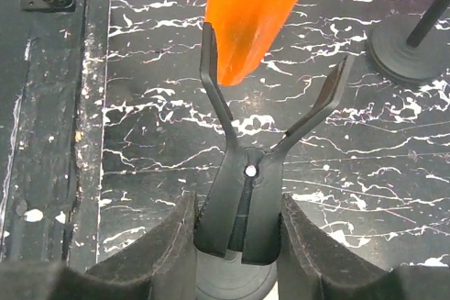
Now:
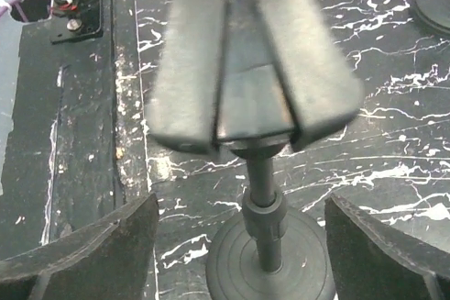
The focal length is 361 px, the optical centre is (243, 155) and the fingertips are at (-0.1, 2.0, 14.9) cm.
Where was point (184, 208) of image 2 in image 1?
[129, 201]
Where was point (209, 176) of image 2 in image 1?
[155, 175]
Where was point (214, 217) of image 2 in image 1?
[153, 213]
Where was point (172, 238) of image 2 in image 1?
[115, 226]
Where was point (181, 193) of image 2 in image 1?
[129, 186]
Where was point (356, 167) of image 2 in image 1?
[281, 187]
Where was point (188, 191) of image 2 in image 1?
[134, 186]
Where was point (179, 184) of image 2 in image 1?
[127, 178]
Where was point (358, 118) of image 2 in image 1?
[295, 144]
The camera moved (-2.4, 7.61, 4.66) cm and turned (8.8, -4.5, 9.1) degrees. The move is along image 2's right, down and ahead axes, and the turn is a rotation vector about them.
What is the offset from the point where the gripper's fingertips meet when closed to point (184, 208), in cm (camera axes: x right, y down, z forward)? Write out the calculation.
In image 1: (129, 201)
Lens distortion: small
Corrected for the turn = (129, 201) rotated by (-8.8, 4.5, -9.1) degrees = (169, 273)
Shift in y = 273 − 208 = 65 px
Pixels from centre = 273 − 155 = 118 px
Depth = (focal length × move down − pixels from centre × move ahead) ÷ shift = (361 × 7.61 − 118 × 4.66) ÷ 65 = (2747.21 − 549.88) ÷ 65 = 2197.33 ÷ 65 = 33.8 cm
Right of the camera = (x − centre x) × depth ÷ focal length = (184 − 243) × 33.8 ÷ 361 = -5.5 cm
Down from the camera = (y − centre y) × depth ÷ focal length = (208 − 155) × 33.8 ÷ 361 = 5.0 cm
Offset = (right, down, depth) − fingertips = (-5.5, 5.0, 33.8) − (-0.1, 2.0, 14.9) = (-5.4, 3.0, 18.9) cm
If I closed now, would that point be between the fingertips? no
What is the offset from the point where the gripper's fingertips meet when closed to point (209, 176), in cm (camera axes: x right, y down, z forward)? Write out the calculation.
In image 1: (155, 175)
Lens distortion: small
Corrected for the turn = (155, 175) rotated by (-8.8, 4.5, -9.1) degrees = (191, 242)
Shift in y = 242 − 176 = 66 px
Pixels from centre = 242 − 155 = 87 px
Depth = (focal length × move down − pixels from centre × move ahead) ÷ shift = (361 × 7.61 − 87 × 4.66) ÷ 66 = (2747.21 − 405.42) ÷ 66 = 2341.79 ÷ 66 = 35.5 cm
Right of the camera = (x − centre x) × depth ÷ focal length = (209 − 243) × 35.5 ÷ 361 = -3.3 cm
Down from the camera = (y − centre y) × depth ÷ focal length = (176 − 155) × 35.5 ÷ 361 = 2.1 cm
Offset = (right, down, depth) − fingertips = (-3.3, 2.1, 35.5) − (-0.1, 2.0, 14.9) = (-3.2, 0.1, 20.6) cm
If I closed now, would that point be between the fingertips? no
